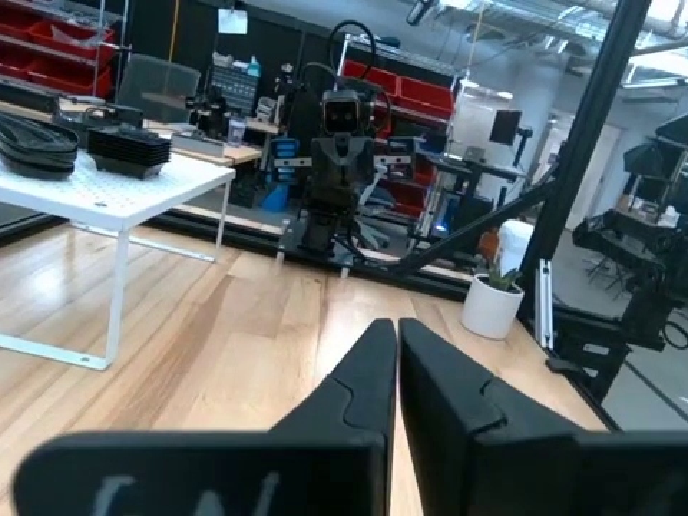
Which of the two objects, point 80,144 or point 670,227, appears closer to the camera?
point 80,144

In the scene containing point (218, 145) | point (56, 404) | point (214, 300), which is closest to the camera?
point (56, 404)

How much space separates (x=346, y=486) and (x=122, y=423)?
1.185 ft

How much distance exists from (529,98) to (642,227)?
136.53 inches

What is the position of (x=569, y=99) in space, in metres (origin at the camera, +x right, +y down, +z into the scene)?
(1.912, -1.342, 3.872)

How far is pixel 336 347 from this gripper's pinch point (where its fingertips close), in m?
0.432

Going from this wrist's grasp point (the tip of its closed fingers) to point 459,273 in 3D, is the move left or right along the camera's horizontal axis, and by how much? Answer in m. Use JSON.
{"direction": "right", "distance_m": 0.195}

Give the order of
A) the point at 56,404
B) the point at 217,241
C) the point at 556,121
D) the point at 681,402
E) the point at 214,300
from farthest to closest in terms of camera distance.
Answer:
the point at 556,121 → the point at 681,402 → the point at 217,241 → the point at 214,300 → the point at 56,404

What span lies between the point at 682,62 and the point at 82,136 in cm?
474.0

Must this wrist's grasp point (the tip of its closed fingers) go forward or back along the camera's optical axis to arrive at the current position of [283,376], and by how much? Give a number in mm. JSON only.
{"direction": "forward", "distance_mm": 343}

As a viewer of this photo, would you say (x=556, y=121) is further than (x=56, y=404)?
Yes

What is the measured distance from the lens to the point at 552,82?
12.674 ft

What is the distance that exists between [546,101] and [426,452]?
4.394 meters

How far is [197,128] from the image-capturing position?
8.047ft

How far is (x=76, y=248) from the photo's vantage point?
604 mm

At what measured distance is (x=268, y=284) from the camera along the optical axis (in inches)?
25.92

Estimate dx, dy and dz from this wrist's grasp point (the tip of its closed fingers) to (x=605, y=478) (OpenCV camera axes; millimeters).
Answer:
(7, -4, -75)

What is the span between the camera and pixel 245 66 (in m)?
3.660

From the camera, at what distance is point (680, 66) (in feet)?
12.362

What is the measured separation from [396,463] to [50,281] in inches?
16.14

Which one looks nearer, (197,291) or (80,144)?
(80,144)

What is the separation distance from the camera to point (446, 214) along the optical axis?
3631mm

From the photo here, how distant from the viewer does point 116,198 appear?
381 millimetres

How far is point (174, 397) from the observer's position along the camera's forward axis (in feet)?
1.251

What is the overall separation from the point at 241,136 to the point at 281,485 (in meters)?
2.664

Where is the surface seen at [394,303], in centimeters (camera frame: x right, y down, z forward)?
(7.8, 6.9, 70.8)

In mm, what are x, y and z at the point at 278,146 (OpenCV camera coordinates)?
(-86, -147, 617)
